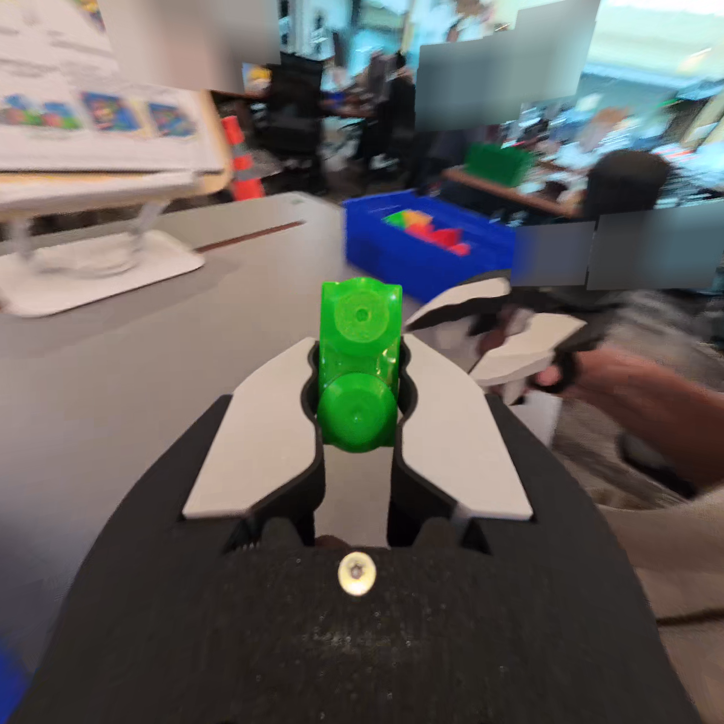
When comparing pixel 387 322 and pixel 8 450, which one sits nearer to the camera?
pixel 387 322

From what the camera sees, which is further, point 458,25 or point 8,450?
point 458,25

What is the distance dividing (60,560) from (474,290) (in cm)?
34.3

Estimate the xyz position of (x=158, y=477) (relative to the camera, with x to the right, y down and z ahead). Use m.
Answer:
(-0.046, 0.026, 0.068)

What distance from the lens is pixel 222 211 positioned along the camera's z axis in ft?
2.15

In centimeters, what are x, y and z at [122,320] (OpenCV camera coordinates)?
(-28.8, -5.0, 36.5)

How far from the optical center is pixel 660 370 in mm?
286

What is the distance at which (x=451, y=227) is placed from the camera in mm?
610

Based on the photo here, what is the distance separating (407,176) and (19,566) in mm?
2551

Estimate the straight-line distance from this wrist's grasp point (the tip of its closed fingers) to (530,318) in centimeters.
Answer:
13.8

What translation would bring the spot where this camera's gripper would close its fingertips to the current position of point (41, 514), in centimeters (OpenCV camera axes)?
(-22.3, 11.6, 6.9)

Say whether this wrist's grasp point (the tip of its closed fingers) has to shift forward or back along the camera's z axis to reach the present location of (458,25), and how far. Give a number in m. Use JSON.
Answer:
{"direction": "forward", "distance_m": 4.488}

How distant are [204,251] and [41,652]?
50.4 cm

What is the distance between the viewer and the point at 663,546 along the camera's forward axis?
22.9 centimetres

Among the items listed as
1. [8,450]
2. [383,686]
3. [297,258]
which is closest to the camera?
[383,686]

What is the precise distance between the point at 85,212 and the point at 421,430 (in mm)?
2818

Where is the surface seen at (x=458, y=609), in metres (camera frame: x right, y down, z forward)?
(0.014, 0.037, 0.045)

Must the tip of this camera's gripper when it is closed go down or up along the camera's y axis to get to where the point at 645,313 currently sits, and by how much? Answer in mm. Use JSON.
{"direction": "up", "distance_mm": 379}

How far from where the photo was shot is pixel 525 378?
0.701 ft

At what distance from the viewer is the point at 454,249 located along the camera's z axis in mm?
551

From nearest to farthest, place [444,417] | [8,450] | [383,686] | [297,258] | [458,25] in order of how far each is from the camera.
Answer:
[383,686] → [444,417] → [8,450] → [297,258] → [458,25]

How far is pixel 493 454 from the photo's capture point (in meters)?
0.07

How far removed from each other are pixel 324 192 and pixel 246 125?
1479 millimetres

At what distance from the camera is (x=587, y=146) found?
1912 millimetres

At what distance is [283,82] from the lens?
2.20 m

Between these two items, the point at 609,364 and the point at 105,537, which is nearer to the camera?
the point at 105,537

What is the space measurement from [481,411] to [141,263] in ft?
1.77
